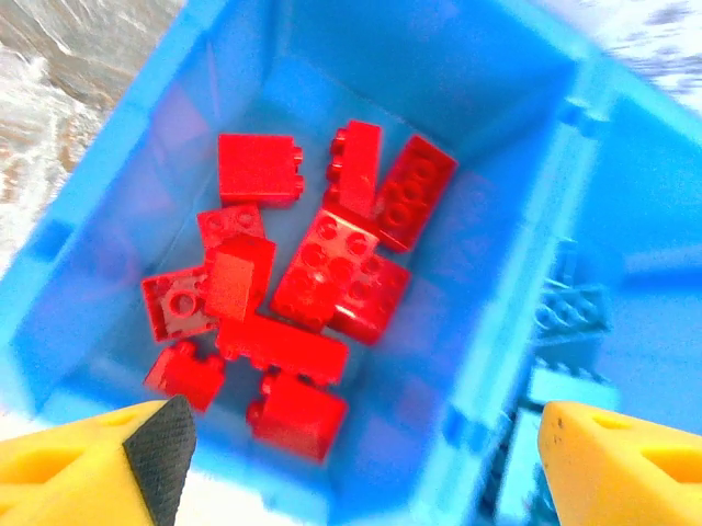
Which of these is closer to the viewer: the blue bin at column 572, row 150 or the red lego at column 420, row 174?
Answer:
Weighing the blue bin at column 572, row 150 against the red lego at column 420, row 174 for camera distance, the nearer is the blue bin.
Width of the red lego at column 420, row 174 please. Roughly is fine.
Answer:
The span of the red lego at column 420, row 174 from edge to edge is 33 mm.
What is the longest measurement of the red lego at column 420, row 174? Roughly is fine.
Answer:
The maximum extent of the red lego at column 420, row 174 is roughly 66 mm.
